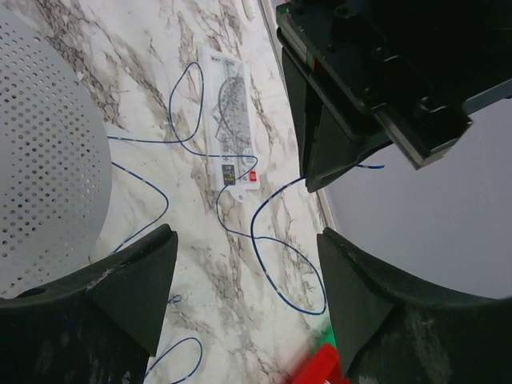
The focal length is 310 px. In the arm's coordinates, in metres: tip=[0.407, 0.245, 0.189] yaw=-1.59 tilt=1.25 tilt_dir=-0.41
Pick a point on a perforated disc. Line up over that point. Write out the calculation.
Perforated disc: at (56, 179)
Where the gripper would land: (96, 247)
Offset right in the image ≈ -0.054 m
Offset up in the image ≈ 0.036 m
Image right, in the arm's axes = (cos(yaw), sin(yaw)) = (cos(-1.59), sin(-1.59)) = (-0.019, -1.000)
Image up, in the arm's axes = (-sin(yaw), cos(yaw)) = (1.000, -0.019)
Move = offset right · image right + offset up · image up = -0.054 · (-0.019, -1.000) + 0.036 · (1.000, -0.019) = (0.037, 0.053) m
Target = tip + move = (0.407, 0.245) + (0.037, 0.053) = (0.444, 0.298) m
Length of the move = √(0.037² + 0.053²) = 0.065 m
Lined up before moving (within 0.02 m)? 0.065 ≥ 0.02, so no
